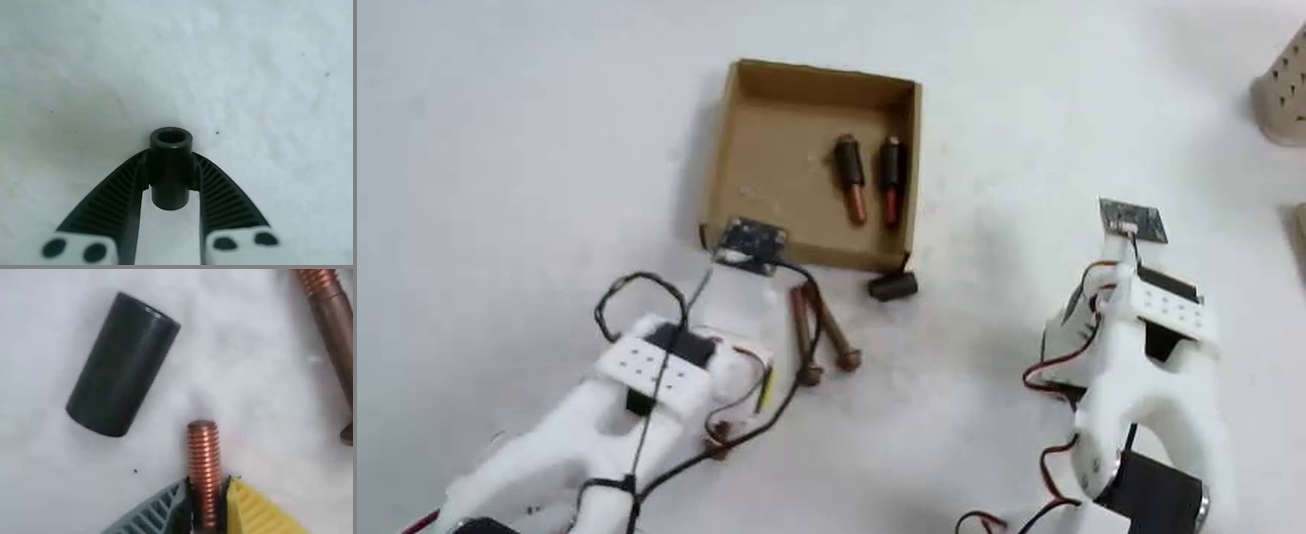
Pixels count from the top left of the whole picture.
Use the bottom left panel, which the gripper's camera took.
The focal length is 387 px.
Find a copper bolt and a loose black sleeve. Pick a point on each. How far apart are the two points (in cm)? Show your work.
Copper bolt: at (204, 452), depth ~ 11.4 cm
Loose black sleeve: at (121, 364), depth ~ 10.0 cm
Offset across the image ~ 3.2 cm
Depth offset = 11.4 - 10.0 = 1.4 cm
Distance = sqrt(offset across the image**2 + depth offset**2) = sqrt(3.2**2 + 1.4**2) = 3.5 cm
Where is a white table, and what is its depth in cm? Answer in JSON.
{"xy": [9, 500], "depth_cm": 12.5}
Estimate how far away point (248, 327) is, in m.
0.113
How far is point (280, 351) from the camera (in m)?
0.114
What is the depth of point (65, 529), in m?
0.126
